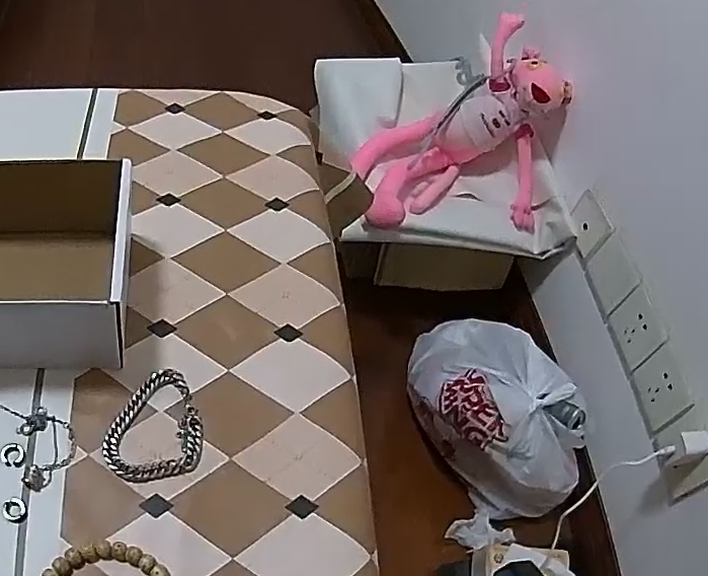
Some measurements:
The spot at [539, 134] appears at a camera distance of 0.97 m.
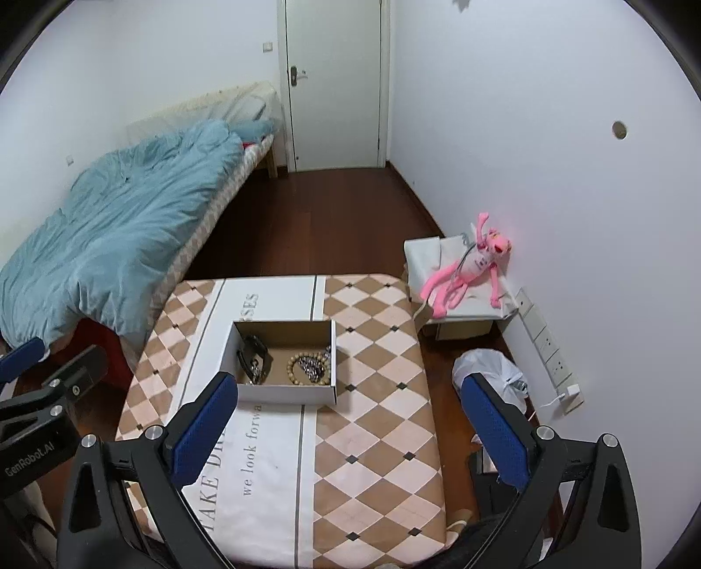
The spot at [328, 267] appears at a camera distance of 1.34 m.
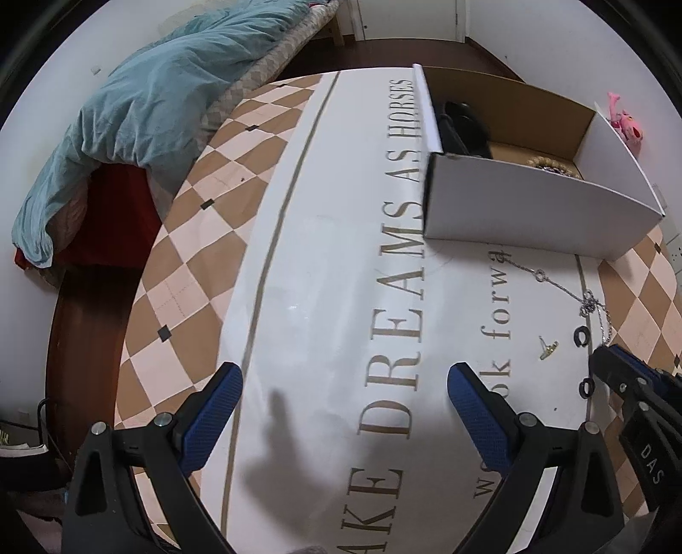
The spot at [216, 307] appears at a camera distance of 0.17 m.
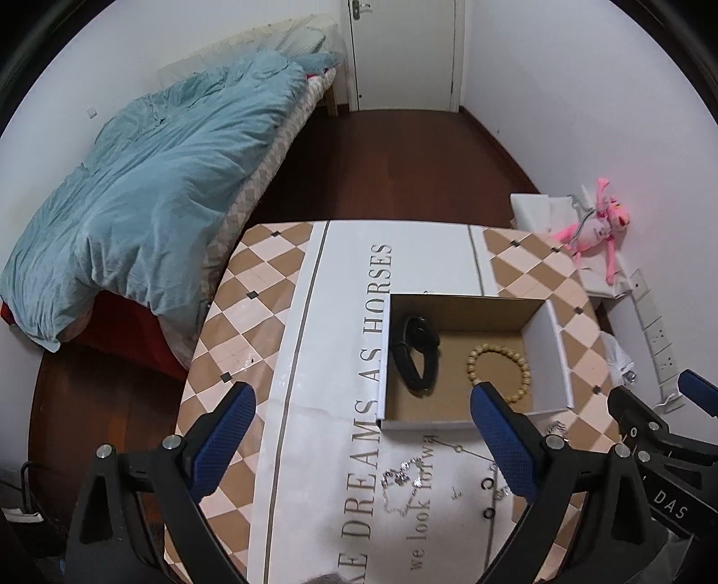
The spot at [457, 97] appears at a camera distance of 1.72 m.
